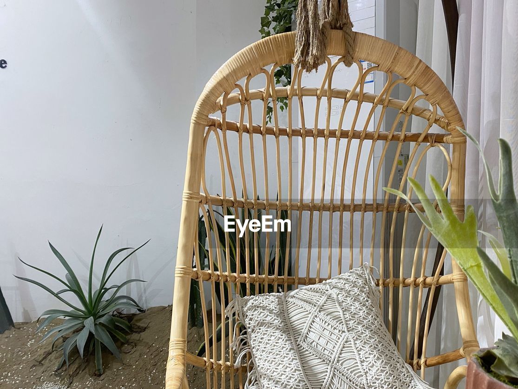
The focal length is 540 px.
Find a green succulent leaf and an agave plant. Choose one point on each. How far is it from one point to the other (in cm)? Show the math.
Green succulent leaf: pixel (457, 242), depth ≈ 71.2 cm
Agave plant: pixel (88, 310), depth ≈ 187.2 cm
Offset in the image plane ≈ 97.5 cm
Depth offset = 187.2 − 71.2 = 116.0 cm
Straight-line distance = √(offset in the image plane² + depth offset²) = √(97.5² + 116.0²) = 151.5 cm
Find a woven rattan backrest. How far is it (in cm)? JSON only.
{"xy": [314, 195], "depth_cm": 144.9}
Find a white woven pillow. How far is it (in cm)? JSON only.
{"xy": [322, 348], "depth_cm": 119.6}
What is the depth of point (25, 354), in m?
1.824
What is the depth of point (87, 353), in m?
1.856
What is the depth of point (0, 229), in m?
1.824
